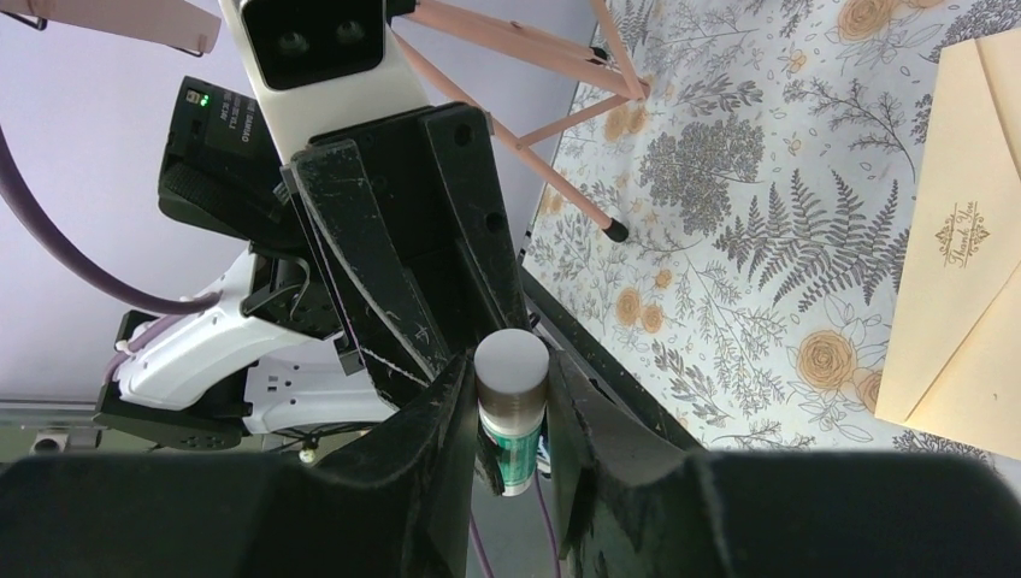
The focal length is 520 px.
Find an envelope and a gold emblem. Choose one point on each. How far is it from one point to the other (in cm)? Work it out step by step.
Envelope: pixel (951, 372), depth ≈ 27.7 cm
Gold emblem: pixel (962, 234), depth ≈ 28.0 cm
Offset in the image plane ≈ 7.5 cm
Depth offset = 28.0 - 27.7 = 0.3 cm
Distance = sqrt(offset in the image plane^2 + depth offset^2) = sqrt(7.5^2 + 0.3^2) = 7.5 cm
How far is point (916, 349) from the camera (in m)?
0.29
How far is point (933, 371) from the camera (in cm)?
28.3
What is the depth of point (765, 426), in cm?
37.6
